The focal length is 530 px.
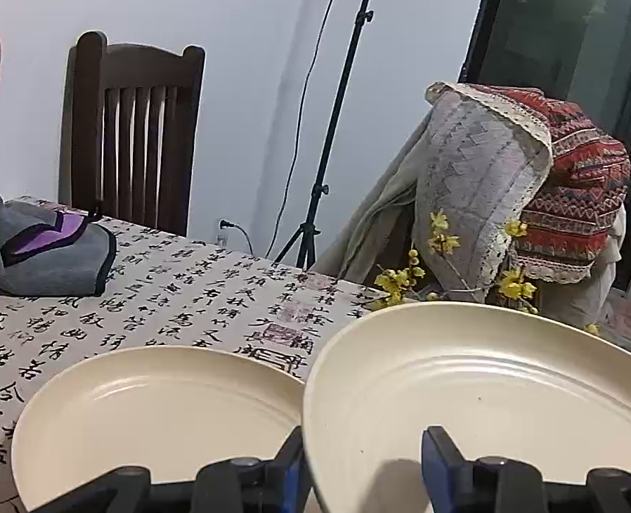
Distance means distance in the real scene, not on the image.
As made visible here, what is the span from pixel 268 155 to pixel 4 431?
5.338 feet

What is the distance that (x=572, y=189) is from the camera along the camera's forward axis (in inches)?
38.41

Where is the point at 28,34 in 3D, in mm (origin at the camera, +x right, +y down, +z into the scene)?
(-388, -303, 581)

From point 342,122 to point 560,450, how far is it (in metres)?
1.631

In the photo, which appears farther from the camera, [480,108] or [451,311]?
[480,108]

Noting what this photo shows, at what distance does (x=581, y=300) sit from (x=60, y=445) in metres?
1.125

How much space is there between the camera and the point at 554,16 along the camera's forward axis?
1.715 m

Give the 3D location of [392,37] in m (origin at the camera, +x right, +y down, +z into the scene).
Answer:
(0.242, -0.744, 1.654)

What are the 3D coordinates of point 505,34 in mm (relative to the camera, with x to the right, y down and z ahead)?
(685, -849, 1756)

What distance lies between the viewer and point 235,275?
0.572m

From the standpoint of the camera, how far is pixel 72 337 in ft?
1.265

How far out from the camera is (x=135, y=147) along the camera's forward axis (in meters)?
0.917

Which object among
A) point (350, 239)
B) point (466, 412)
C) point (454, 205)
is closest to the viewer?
point (466, 412)

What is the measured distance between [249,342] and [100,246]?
22.0 cm

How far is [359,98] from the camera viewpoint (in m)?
1.704

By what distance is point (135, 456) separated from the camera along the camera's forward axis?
0.929ft

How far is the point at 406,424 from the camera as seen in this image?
177 millimetres

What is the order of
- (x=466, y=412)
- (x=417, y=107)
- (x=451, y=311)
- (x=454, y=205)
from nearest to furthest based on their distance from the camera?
(x=466, y=412) → (x=451, y=311) → (x=454, y=205) → (x=417, y=107)

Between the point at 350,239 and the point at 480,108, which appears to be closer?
the point at 480,108

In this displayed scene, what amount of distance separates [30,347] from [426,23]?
167.1 centimetres

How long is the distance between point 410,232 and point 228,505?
1111mm

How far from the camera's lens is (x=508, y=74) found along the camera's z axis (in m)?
1.808

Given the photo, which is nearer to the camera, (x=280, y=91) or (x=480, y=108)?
(x=480, y=108)
